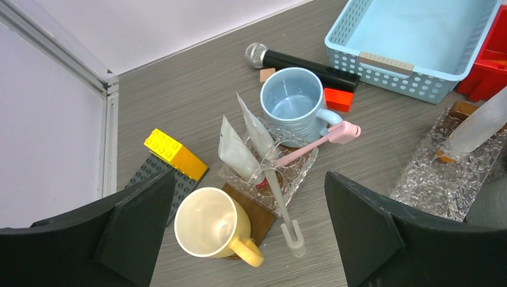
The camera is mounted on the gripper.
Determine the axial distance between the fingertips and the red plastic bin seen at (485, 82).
0.223 m
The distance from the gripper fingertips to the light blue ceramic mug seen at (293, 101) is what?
0.324 m
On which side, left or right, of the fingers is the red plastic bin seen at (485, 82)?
right
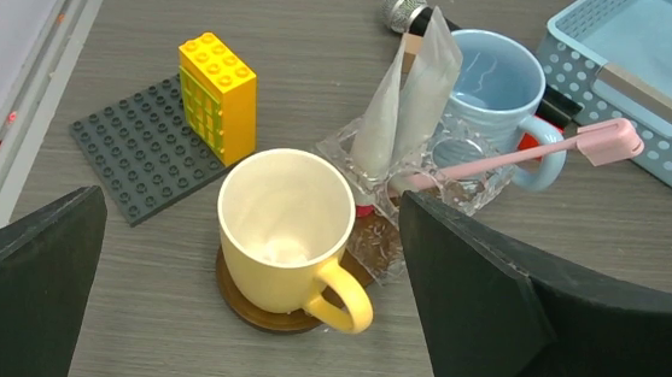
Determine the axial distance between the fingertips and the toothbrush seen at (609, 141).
0.098 m
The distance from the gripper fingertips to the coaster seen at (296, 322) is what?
0.244 m
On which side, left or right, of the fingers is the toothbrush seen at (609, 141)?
right
